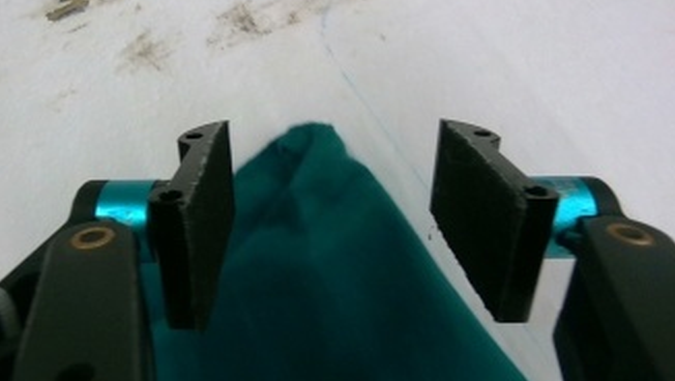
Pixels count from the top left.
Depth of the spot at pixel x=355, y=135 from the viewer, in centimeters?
approximately 14.2 centimeters

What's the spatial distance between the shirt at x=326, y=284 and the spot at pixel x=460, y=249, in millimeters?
approximately 32 millimeters

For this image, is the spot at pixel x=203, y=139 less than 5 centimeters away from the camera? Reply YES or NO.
NO

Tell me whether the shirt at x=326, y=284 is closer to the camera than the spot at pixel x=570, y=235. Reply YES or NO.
NO

